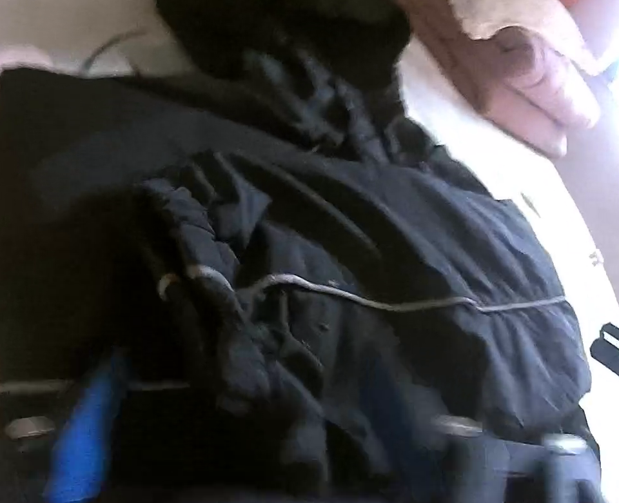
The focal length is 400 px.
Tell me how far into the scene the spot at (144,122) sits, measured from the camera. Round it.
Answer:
It's roughly 16 centimeters from the lens.
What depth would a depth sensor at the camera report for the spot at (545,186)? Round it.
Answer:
Roughly 83 centimeters from the viewpoint.
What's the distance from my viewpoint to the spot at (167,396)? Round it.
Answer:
About 12 centimeters from the camera.
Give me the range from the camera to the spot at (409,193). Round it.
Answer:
The camera is 26 centimeters from the spot at (409,193).
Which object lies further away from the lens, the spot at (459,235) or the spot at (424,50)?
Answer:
The spot at (424,50) is deeper.
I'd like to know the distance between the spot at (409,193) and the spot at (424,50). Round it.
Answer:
They're about 71 centimeters apart.
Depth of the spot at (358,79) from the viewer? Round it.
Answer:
It's roughly 37 centimeters from the lens.
